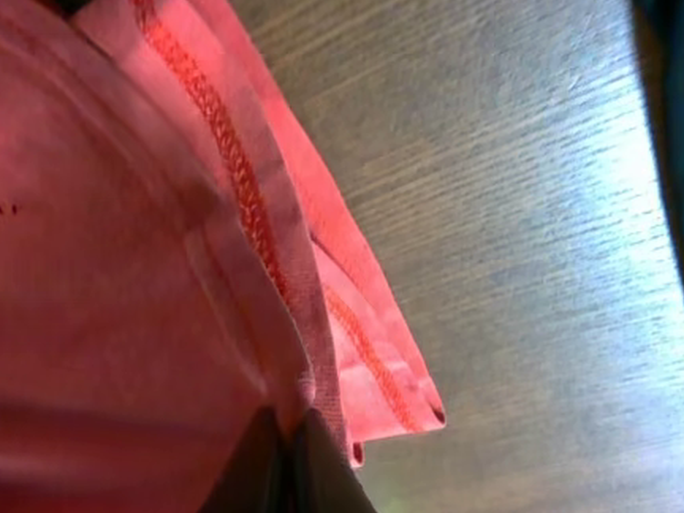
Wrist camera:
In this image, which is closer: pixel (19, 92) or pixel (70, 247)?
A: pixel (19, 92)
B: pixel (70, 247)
A
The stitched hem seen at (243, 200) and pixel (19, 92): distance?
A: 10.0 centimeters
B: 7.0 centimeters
B
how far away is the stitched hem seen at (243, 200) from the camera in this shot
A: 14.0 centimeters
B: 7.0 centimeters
A
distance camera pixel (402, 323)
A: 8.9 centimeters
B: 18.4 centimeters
B
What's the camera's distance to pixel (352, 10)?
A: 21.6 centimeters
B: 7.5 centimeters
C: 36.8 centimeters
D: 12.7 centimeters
D
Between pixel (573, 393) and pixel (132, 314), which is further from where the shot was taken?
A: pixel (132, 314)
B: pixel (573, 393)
B
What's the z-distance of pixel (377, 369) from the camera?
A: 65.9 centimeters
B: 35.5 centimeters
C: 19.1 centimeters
C
